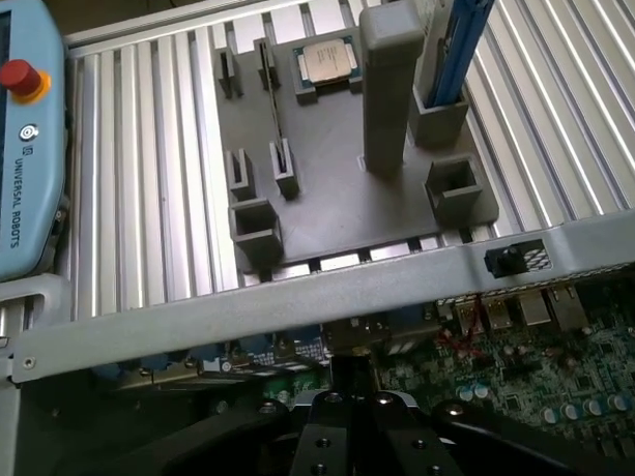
1. Along the viewing direction, how far away is the teach pendant located at x=19, y=138?
342 mm
2. In this photo, does the surface at x=603, y=75 lie less than 200 mm from the point the shot was taken from?
No
3. Could you check if the surface at x=386, y=36 is closer to the camera than 400 mm?
Yes
4. How far into the scene is the surface at x=259, y=379, counting from the camera?
271 mm
5. how about the surface at x=293, y=243, is it farther than 400 mm from the camera
No
